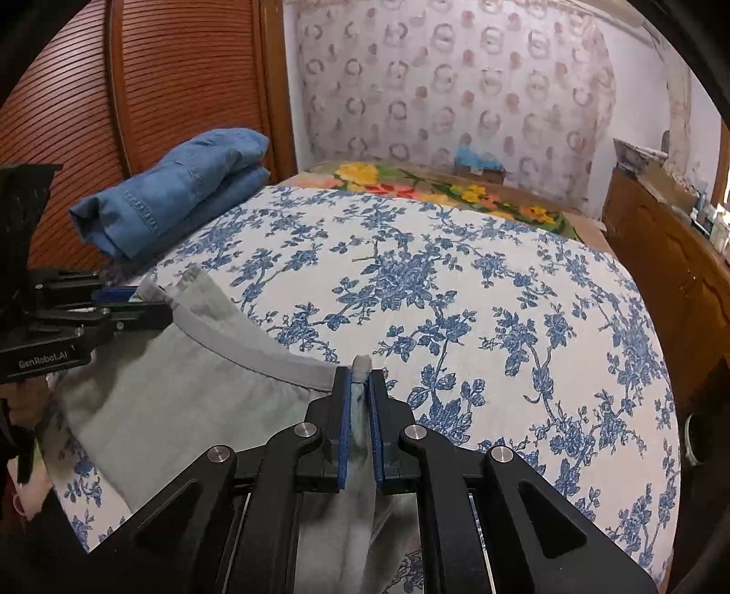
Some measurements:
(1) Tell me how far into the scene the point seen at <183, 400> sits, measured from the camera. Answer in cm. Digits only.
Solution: 13.7
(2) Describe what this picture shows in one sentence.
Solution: Two black grippers hold a grey-green garment by its waistband over a white surface with a blue floral print, with folded blue fabric, a patterned curtain and wooden furniture around it.
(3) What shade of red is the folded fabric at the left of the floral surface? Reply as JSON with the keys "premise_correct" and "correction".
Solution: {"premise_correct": false, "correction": "The folded fabric at the left is blue, not red."}
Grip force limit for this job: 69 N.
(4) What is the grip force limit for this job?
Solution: The grip force limit is 69 N.
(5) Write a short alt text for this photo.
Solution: Black grippers holding up a grey-green garment over a blue and white floral cloth.
